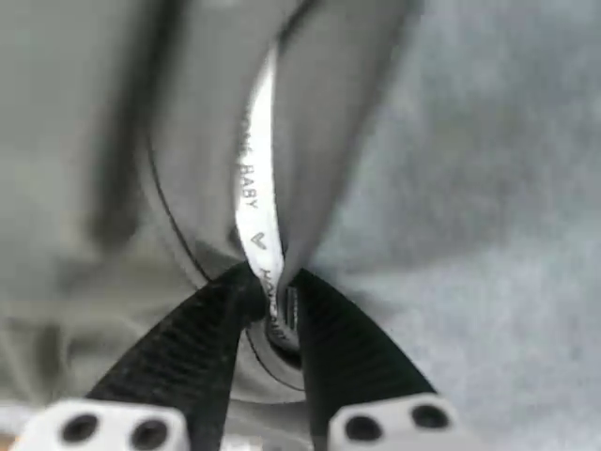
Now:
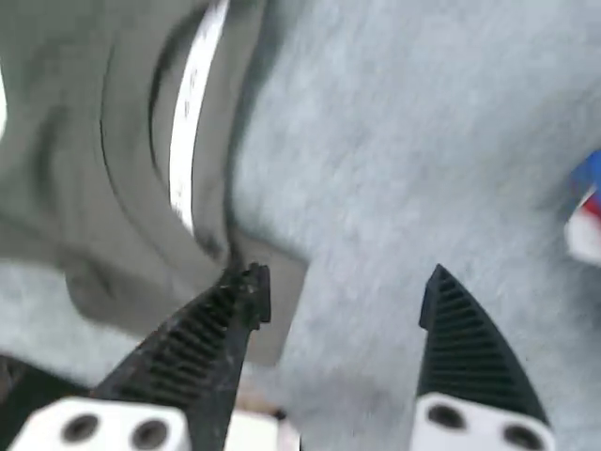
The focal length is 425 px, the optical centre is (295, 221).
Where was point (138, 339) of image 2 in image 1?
hidden
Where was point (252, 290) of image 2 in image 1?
on the gripper
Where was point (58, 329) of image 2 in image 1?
hidden
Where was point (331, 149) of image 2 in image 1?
hidden
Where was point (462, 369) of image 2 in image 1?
on the gripper
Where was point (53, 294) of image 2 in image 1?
hidden
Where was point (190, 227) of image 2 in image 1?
hidden
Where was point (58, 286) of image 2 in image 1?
hidden
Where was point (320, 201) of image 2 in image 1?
hidden
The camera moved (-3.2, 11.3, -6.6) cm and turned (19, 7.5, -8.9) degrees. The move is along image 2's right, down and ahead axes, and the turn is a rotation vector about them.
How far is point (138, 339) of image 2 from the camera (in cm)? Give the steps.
In image 1: hidden, so can't triangulate
Estimated depth ≈ 24.8 cm
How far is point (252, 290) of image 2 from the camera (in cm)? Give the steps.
In image 1: it moves with the camera, so can't triangulate
Estimated depth ≈ 11.8 cm
